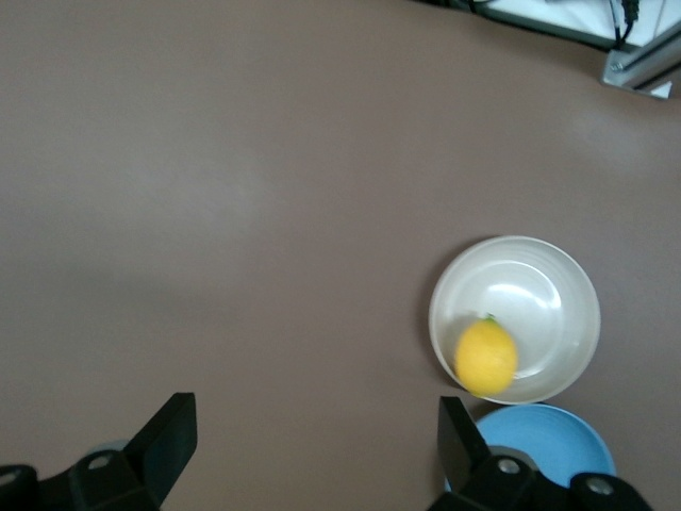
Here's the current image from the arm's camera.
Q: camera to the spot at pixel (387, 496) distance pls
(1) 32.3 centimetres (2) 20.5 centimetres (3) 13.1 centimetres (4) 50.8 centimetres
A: (4)
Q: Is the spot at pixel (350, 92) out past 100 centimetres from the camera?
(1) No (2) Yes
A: (1)
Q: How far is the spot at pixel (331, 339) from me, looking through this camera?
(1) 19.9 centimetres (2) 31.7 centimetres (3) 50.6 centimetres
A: (3)
